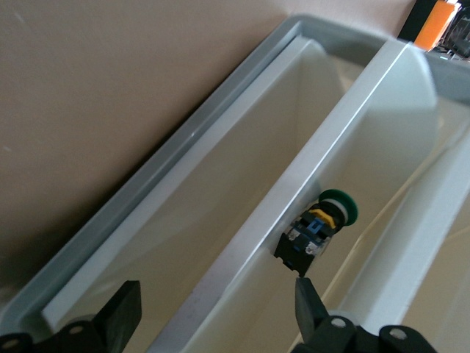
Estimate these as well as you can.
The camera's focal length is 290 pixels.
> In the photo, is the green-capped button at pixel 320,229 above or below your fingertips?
Above.
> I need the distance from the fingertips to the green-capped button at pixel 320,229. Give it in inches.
Approximately 3.3 in.
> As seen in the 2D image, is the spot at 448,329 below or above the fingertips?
Below.
